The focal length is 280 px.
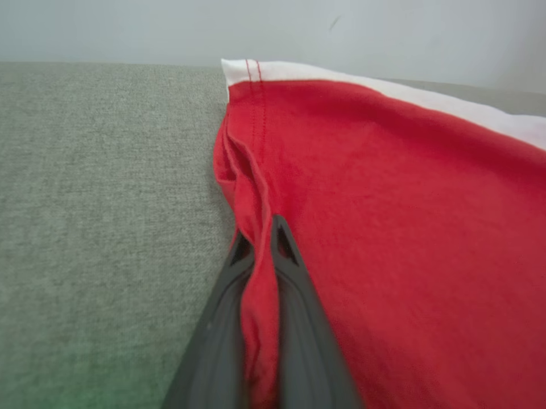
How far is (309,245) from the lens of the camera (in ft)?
0.337

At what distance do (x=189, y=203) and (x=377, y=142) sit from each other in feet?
0.347

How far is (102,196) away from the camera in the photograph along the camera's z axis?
10.2 cm

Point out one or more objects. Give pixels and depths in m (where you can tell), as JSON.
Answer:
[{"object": "pale wall", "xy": [65, 29], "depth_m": 0.282}, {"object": "garment", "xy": [435, 226]}, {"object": "white band", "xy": [520, 122]}]

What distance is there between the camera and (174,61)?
34.3 centimetres

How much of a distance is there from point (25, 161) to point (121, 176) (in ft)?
0.133

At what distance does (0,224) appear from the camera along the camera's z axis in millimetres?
86

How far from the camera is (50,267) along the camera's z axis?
81mm

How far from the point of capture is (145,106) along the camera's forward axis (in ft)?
0.496

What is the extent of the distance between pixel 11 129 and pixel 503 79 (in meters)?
0.721

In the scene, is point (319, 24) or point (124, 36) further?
point (319, 24)

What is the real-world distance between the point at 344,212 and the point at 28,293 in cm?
11.5

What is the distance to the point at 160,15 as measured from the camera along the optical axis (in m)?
0.304

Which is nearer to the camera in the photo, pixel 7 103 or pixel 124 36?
pixel 7 103

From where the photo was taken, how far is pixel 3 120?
0.119 m

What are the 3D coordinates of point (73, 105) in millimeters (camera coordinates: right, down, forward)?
(-106, -53, 139)

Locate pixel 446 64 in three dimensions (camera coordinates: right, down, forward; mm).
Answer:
(290, -235, 468)

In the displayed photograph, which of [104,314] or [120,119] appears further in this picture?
[120,119]
